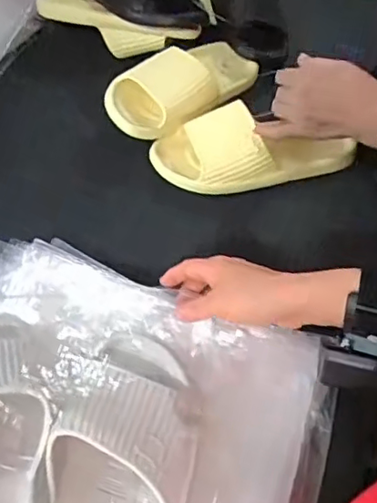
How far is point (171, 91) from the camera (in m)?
0.710
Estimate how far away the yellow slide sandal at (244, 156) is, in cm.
68.2
